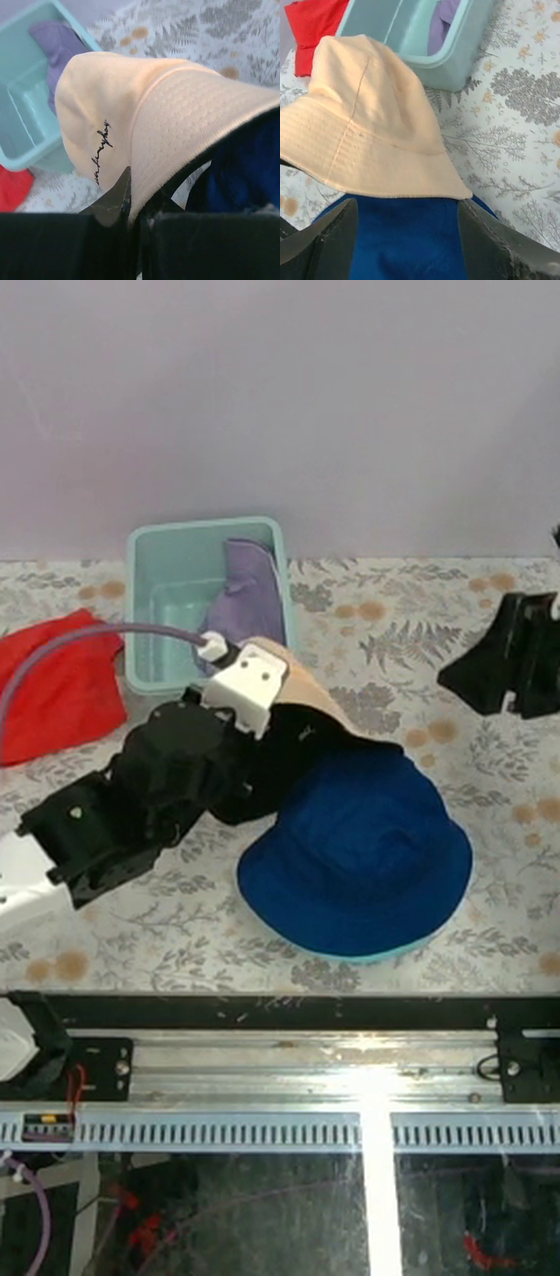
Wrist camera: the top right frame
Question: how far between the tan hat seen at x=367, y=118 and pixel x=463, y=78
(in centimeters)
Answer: 31.6cm or so.

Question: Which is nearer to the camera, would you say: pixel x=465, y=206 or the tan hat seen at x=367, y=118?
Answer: Pixel x=465, y=206.

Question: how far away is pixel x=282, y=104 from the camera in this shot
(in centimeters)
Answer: The camera is 75.0cm from pixel x=282, y=104.

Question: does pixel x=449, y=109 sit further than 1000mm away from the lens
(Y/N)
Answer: N.

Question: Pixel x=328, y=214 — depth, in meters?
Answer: Approximately 0.113m.

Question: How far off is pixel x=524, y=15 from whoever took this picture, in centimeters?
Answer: Estimated at 55.9cm.

